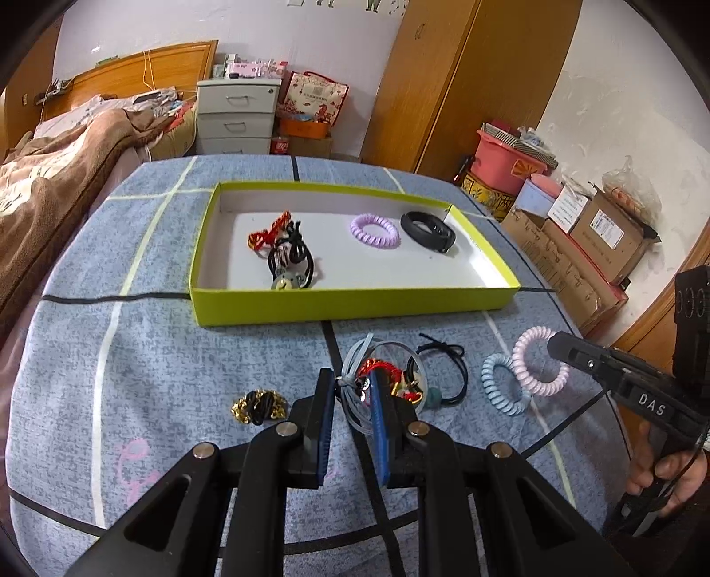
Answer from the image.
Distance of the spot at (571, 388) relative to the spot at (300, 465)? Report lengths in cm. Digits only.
27.8
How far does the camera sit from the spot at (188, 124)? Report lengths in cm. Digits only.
86.2
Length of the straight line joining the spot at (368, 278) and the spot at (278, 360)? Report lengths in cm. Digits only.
10.5
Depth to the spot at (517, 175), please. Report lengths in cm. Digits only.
87.6
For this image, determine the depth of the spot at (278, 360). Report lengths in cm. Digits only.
15.9
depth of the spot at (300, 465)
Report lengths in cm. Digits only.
6.6
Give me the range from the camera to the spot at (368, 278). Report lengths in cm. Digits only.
22.6
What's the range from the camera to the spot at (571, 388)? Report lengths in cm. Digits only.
20.2
